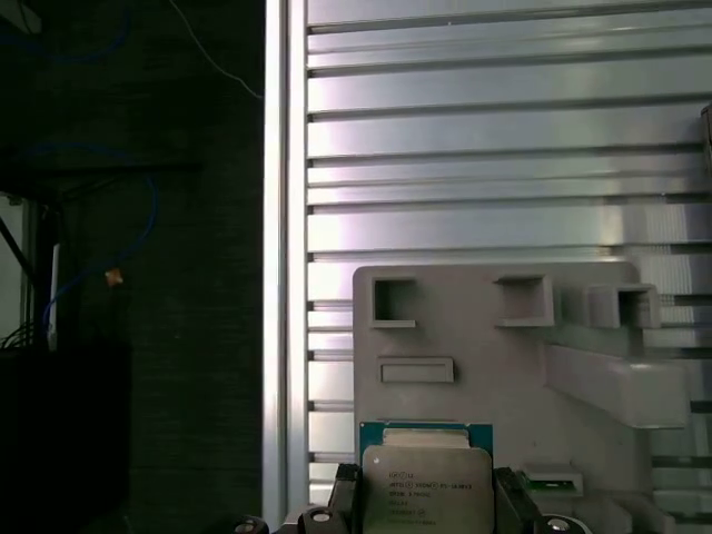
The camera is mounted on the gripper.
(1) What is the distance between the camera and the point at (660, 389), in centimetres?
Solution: 20.1 cm
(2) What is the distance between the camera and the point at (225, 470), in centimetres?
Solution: 127.8 cm
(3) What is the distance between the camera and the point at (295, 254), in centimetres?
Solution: 37.9 cm
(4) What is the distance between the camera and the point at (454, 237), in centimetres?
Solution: 36.4 cm
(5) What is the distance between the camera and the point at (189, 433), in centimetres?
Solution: 129.3 cm
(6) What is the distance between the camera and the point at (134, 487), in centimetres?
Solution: 128.7 cm
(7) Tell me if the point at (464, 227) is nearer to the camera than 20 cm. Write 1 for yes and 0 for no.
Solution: 0
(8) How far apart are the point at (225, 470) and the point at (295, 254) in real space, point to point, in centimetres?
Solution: 112.4 cm
